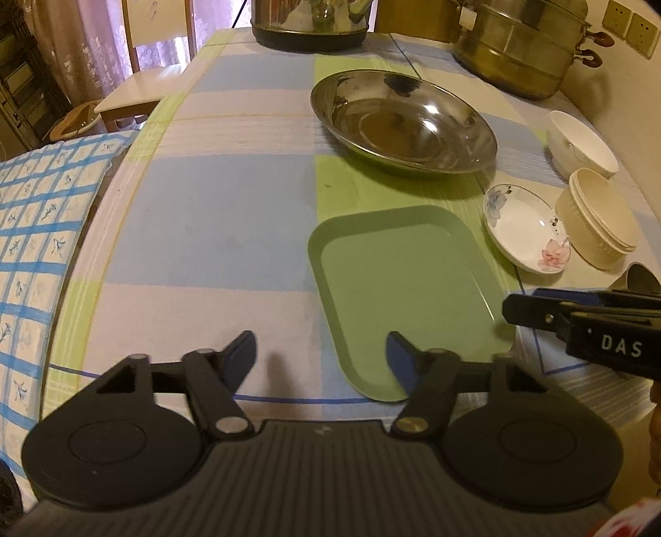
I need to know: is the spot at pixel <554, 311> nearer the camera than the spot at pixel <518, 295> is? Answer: yes
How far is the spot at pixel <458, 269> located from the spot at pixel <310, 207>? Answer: My estimate is 13.2 cm.
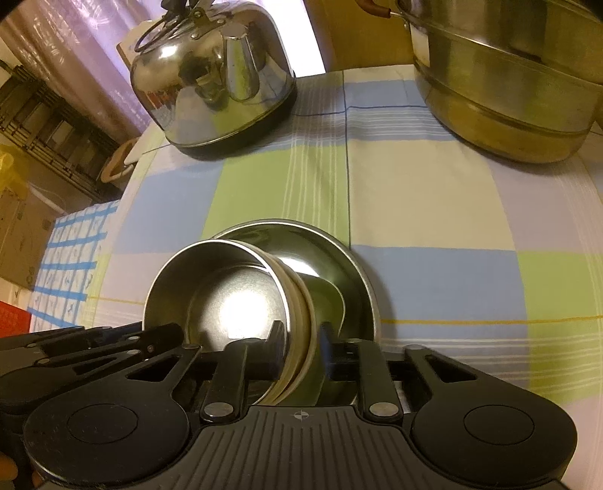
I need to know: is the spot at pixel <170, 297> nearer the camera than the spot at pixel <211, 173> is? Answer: yes
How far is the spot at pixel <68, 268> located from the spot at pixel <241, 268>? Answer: My estimate is 115.7 cm.
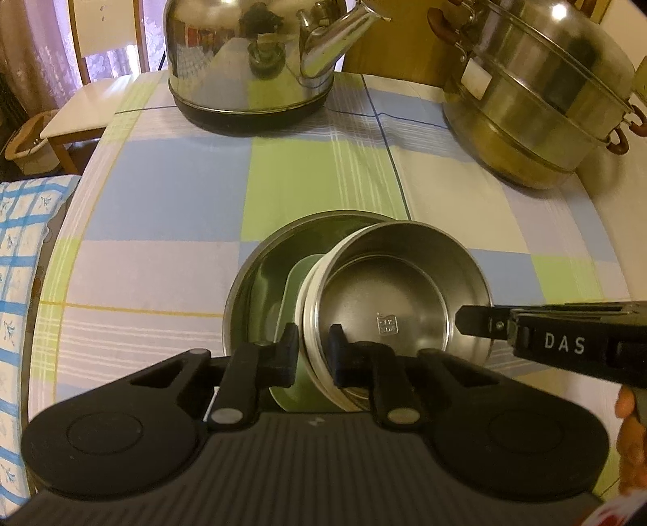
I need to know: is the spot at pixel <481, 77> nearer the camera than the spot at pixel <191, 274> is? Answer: no
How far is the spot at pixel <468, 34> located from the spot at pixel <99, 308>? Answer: My estimate is 52.5 cm.
